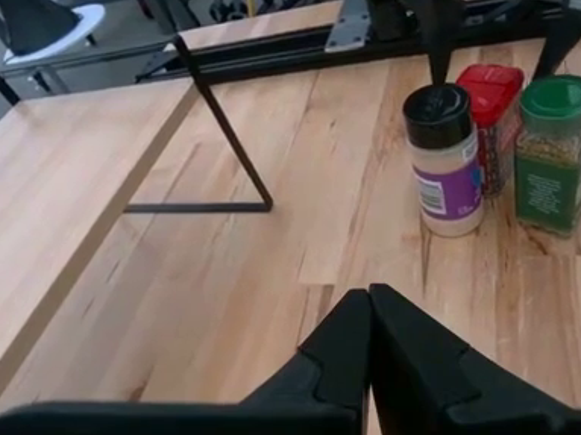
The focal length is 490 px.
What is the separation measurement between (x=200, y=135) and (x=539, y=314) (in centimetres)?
43.4

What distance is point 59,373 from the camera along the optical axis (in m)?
0.422

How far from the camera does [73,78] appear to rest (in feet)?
10.962

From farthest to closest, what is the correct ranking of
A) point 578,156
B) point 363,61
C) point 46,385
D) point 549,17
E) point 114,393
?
point 363,61 > point 549,17 > point 46,385 > point 114,393 > point 578,156

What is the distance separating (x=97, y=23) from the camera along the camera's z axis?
181.8 cm

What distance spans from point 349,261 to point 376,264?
0.077 ft

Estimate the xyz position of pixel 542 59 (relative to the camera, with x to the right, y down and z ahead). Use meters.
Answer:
(0.176, -0.110, 0.332)

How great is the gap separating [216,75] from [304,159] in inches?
9.70

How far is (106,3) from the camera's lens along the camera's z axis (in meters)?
3.172

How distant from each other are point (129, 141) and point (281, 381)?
0.304m

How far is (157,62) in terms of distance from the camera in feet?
2.423

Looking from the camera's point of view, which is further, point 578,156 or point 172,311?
point 172,311

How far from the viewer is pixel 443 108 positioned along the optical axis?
31.1 centimetres

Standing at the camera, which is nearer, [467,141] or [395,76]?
[467,141]

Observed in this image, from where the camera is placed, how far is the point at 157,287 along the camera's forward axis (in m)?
0.452

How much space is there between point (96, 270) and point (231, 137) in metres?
0.208

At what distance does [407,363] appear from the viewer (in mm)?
72

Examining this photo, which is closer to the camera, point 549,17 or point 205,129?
point 549,17

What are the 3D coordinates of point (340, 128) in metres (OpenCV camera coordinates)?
(0.054, -0.095, 0.523)

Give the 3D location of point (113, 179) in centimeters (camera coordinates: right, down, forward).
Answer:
(-11.0, -2.4, 31.5)

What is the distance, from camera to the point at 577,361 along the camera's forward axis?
28.1 cm

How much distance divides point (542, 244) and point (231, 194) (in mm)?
297

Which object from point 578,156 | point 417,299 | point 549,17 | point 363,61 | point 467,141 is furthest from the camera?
point 363,61
